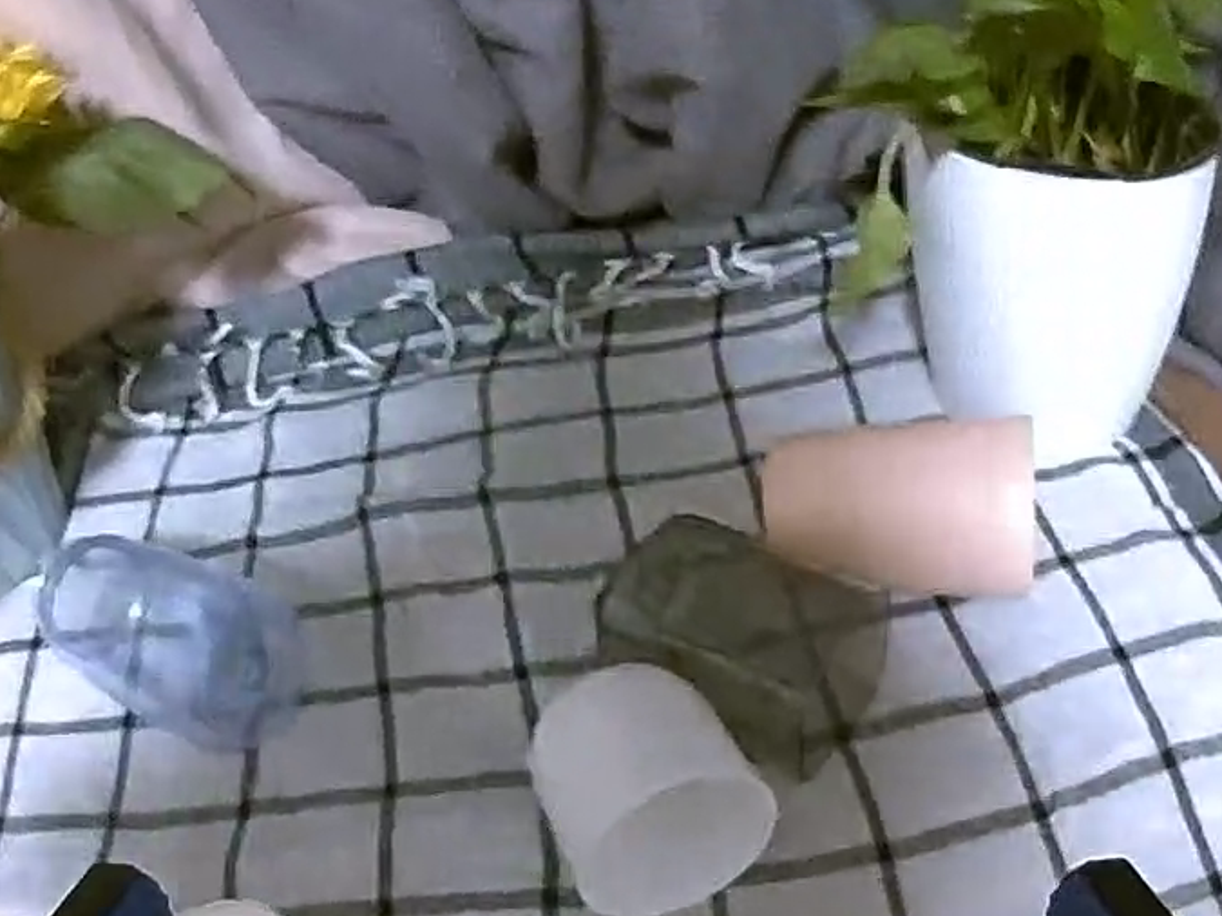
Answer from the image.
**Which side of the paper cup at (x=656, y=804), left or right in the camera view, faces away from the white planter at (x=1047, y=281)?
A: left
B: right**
A

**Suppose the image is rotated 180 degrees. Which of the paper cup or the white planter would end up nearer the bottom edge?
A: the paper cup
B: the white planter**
B

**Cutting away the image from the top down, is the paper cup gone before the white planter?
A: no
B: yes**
A

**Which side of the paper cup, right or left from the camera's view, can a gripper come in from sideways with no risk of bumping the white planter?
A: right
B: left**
B

